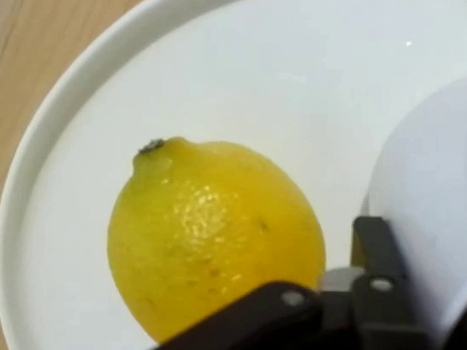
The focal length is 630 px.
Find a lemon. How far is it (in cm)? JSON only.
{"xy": [215, 234], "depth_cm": 17.6}
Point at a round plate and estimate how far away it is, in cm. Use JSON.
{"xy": [280, 56], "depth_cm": 20.9}
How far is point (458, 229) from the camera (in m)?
0.14
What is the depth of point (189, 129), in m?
0.22
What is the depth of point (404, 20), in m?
0.20
